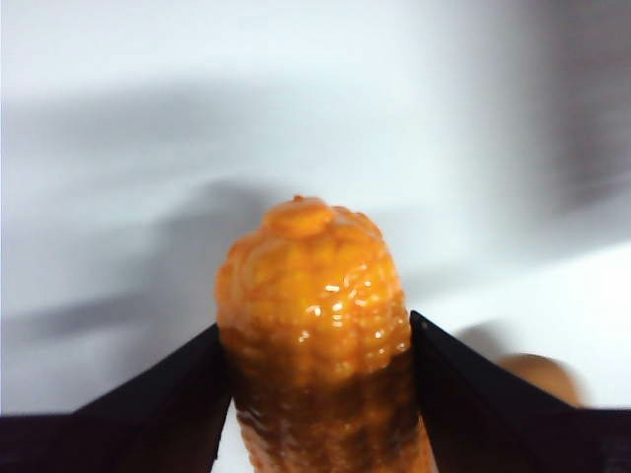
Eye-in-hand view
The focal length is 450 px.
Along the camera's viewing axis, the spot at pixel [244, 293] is 10 centimetres out.
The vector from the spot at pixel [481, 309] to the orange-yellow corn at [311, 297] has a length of 14 centimetres.
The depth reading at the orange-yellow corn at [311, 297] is 9 centimetres.
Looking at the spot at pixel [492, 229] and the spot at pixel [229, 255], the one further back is the spot at pixel [492, 229].
